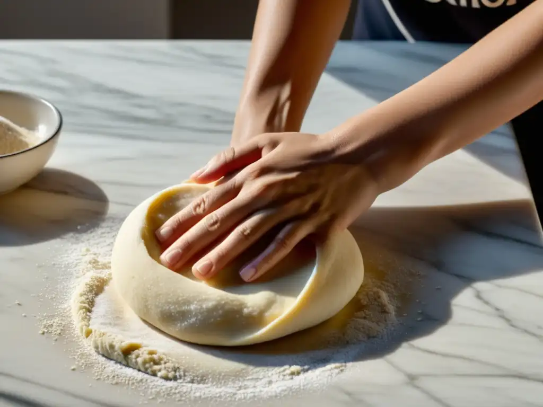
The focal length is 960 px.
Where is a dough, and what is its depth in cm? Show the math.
Position in the image: (226, 291)
Edges: (111, 267), (350, 298)
Size in the image = sqrt((350 - 111)^2 + (298 - 267)^2) = 241 px
True size: about 20.0 cm
Distance = focal length * true size / size in the image = 960 * 20.0 / 241 = 79.7 cm
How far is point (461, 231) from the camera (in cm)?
93.6
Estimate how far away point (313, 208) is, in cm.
82.3
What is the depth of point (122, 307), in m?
0.829
